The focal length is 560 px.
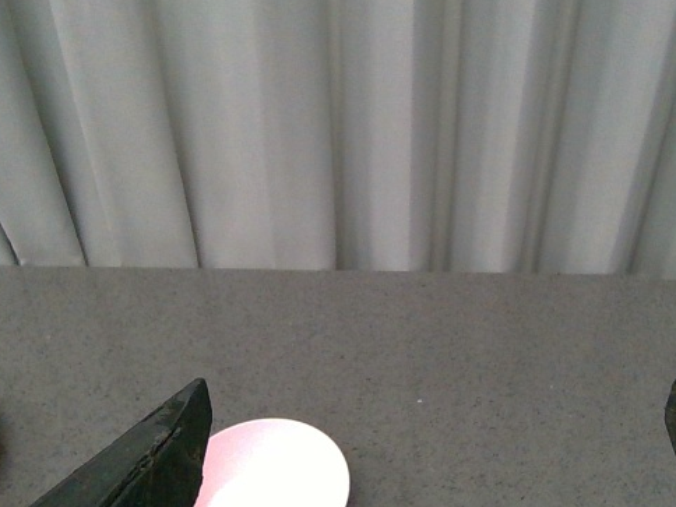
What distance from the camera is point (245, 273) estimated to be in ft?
2.314

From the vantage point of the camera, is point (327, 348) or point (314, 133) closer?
point (327, 348)

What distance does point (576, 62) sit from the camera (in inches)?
23.90

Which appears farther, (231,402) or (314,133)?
(314,133)

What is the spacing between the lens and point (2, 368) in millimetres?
569

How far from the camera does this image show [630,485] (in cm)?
40.8

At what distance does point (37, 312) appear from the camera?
2.130 feet

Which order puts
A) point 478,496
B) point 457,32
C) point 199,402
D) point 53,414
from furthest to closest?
point 457,32, point 53,414, point 478,496, point 199,402

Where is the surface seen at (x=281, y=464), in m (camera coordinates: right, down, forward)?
(-0.044, 0.165, 0.434)

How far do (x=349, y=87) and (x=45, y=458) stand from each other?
18.04 inches

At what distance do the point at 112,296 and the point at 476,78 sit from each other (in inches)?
19.21

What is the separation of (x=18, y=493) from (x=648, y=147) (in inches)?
27.33

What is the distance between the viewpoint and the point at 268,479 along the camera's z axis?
17.04 inches

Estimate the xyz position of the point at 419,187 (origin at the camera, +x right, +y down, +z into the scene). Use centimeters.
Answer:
(9.8, -7.8, 65.8)

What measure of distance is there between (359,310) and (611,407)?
0.906 feet

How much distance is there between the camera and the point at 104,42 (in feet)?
1.884

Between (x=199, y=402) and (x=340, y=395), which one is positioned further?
(x=340, y=395)

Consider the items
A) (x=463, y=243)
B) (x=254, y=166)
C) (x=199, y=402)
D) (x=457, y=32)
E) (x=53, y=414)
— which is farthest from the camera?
(x=463, y=243)

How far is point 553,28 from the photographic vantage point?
0.574 m

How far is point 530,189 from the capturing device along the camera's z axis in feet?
2.174

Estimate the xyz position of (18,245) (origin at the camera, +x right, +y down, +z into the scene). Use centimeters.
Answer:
(-39.6, -1.0, 72.0)

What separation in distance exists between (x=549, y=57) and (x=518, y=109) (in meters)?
0.063

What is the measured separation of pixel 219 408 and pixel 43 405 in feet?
0.526
